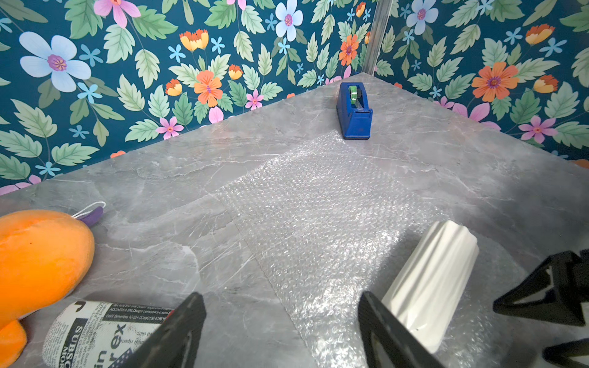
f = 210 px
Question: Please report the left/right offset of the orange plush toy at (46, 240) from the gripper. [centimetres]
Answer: left: 28.2 centimetres

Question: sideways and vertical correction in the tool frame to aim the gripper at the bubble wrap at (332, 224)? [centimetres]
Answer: right: 7.7 centimetres / down: 12.1 centimetres

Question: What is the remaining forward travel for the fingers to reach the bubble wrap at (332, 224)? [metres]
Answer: ~0.215 metres

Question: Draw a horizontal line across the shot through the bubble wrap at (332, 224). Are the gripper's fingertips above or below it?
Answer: below

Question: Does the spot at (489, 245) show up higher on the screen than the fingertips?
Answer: yes

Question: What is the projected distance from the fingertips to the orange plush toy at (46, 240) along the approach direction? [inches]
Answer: ~4.9 inches

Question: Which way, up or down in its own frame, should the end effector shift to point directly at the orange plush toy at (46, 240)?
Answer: down

